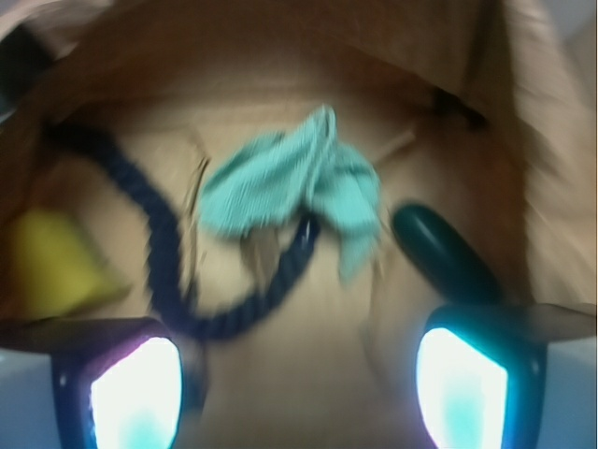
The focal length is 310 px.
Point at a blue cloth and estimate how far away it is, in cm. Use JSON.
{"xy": [294, 183], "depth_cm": 14.9}
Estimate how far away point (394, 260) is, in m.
0.18
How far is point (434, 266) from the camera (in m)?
0.17
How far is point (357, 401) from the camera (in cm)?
16.6
